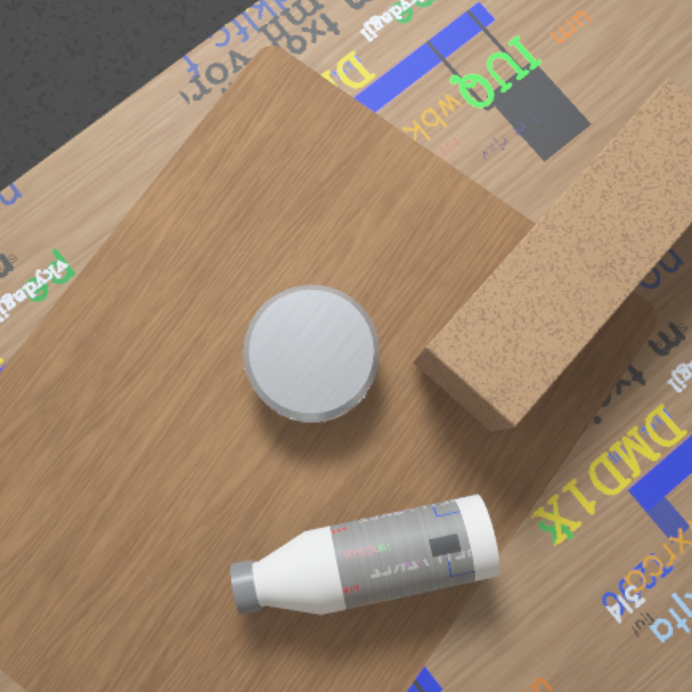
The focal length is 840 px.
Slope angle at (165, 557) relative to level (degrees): 0
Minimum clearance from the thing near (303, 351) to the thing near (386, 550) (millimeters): 64
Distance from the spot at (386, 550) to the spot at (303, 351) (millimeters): 128
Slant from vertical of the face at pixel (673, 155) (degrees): 90
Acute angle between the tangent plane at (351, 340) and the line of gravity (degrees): 90
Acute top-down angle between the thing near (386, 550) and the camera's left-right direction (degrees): 12
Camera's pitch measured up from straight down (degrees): 8
